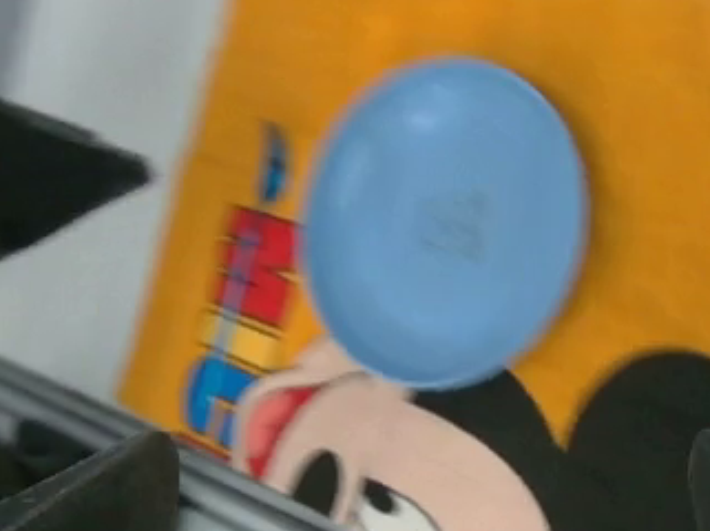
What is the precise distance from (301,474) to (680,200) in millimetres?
306

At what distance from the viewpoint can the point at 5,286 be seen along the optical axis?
0.812m

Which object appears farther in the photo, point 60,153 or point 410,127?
point 410,127

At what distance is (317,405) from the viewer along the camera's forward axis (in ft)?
1.929

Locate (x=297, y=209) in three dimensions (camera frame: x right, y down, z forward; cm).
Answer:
(-3.9, -3.9, 62.1)

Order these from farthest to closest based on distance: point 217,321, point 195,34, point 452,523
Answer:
point 195,34
point 217,321
point 452,523

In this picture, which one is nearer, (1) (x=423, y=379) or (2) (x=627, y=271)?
(2) (x=627, y=271)

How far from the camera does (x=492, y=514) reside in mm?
502

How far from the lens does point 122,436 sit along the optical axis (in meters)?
0.692

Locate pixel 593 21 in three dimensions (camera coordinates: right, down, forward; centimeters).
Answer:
(14.2, -14.5, 51.0)

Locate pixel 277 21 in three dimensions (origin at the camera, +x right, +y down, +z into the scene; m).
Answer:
(-0.055, -0.178, 0.657)

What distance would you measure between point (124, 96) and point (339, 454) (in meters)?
0.362

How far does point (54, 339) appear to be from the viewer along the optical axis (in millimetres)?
762

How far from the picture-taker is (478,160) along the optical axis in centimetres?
53.7

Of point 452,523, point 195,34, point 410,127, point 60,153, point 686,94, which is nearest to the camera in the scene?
point 60,153

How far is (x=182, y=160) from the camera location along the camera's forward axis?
698 millimetres

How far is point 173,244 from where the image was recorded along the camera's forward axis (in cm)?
68.9

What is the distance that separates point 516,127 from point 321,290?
164 millimetres

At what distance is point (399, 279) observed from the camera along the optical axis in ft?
1.838

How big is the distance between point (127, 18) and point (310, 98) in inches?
8.77

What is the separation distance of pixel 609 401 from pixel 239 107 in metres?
0.356

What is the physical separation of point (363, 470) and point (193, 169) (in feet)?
0.897

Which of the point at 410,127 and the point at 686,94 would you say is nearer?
the point at 686,94
